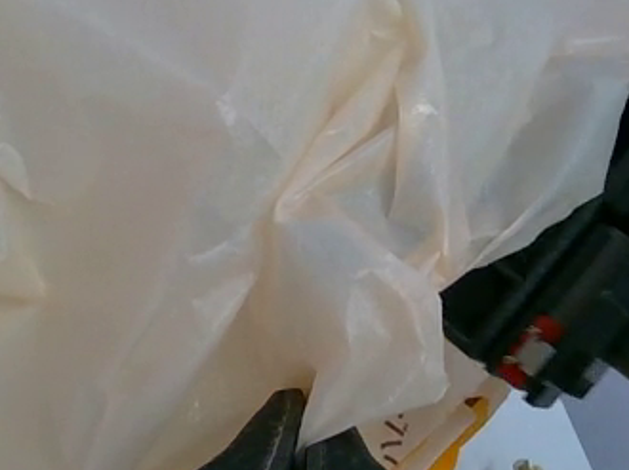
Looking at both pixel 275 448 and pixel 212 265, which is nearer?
pixel 275 448

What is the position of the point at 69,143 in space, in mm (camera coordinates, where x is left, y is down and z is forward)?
(55, -20, 172)

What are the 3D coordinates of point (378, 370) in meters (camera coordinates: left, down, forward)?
(-0.011, 0.023, 0.126)

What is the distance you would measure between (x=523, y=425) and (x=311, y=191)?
0.398m

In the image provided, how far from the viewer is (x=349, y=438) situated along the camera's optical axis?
4.36 inches

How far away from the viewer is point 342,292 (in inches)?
5.11

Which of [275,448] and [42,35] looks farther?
[42,35]

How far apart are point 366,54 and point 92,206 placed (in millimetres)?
69

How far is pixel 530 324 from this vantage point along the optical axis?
18.9cm

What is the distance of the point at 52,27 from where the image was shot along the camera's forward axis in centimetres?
17.5

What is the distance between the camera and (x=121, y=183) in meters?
0.166

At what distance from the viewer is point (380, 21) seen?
16.1 cm

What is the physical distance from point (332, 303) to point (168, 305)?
1.52 inches

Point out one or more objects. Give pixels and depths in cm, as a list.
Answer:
- bag (115,141): 16.7 cm

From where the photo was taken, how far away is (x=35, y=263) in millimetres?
177

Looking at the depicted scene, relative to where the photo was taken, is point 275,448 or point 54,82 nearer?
point 275,448

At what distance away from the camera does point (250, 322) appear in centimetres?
14.5

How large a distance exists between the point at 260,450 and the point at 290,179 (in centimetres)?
6.0
